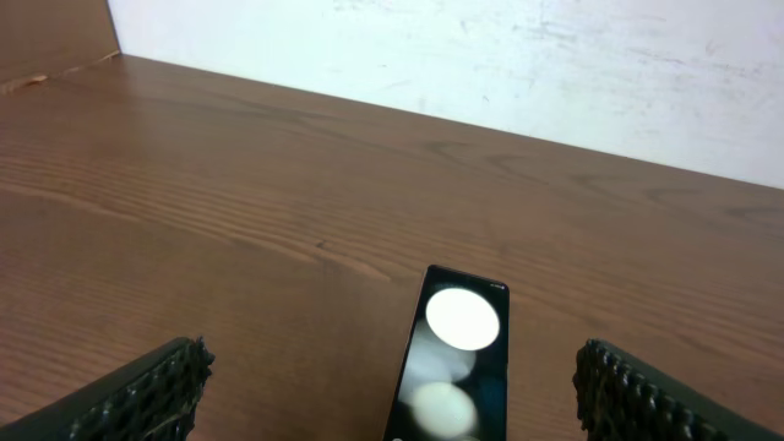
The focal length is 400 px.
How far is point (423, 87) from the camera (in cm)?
58.1
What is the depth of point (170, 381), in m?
0.083
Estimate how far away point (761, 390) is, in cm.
28.8
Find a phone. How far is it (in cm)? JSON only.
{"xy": [450, 391], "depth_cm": 24.9}
